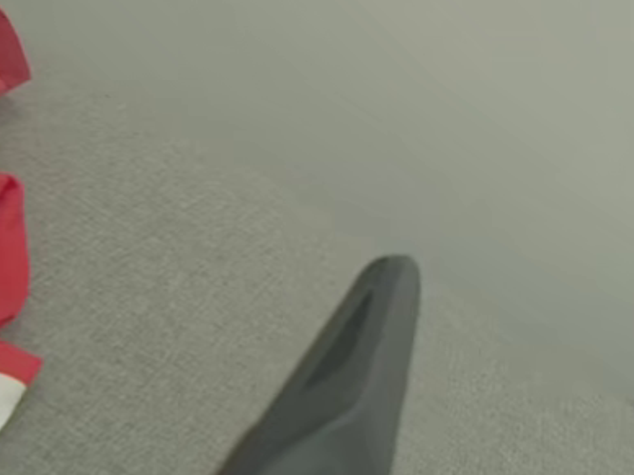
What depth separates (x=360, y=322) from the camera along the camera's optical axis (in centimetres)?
9.7

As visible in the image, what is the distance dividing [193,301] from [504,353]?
0.550 feet

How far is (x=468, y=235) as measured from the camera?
0.737 meters

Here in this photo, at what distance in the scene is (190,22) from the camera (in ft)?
2.499

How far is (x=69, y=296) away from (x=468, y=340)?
0.621ft

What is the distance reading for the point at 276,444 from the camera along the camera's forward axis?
0.083 m

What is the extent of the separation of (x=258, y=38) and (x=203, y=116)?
9.1 centimetres

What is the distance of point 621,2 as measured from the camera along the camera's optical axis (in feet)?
1.992

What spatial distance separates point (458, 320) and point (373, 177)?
13.04 inches

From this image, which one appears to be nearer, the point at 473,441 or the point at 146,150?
the point at 473,441

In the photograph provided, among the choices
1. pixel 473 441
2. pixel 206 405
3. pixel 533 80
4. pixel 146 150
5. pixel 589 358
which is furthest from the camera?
pixel 589 358

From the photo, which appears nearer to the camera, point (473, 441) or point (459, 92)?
point (473, 441)

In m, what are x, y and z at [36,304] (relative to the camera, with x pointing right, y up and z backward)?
(-0.092, -0.023, -0.320)

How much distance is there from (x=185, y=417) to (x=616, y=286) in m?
0.504

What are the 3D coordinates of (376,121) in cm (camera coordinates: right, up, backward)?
(5.1, 10.3, -72.9)

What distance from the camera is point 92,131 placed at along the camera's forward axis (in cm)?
43.4

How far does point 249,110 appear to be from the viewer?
30.46 inches

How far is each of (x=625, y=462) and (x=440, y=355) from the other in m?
0.112

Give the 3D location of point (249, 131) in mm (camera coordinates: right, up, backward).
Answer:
(-57, 96, -780)

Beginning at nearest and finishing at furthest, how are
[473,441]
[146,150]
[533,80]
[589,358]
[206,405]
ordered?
1. [206,405]
2. [473,441]
3. [146,150]
4. [533,80]
5. [589,358]

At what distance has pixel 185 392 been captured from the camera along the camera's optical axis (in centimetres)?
31.1

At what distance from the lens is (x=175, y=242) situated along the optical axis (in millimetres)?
382
